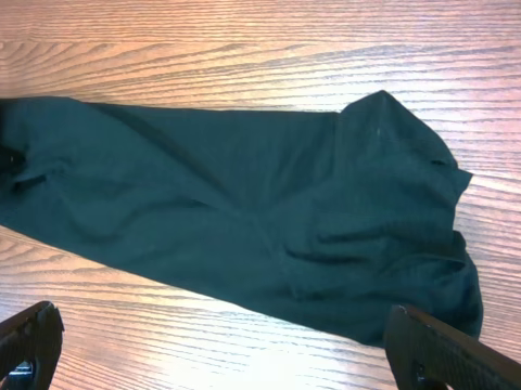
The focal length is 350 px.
the dark fabric near column 275, row 210 sideways distance from gripper:
Right 5.4 centimeters
the dark fabric near column 275, row 210 forward offset from fingertips along the gripper's axis:
26.0 centimeters
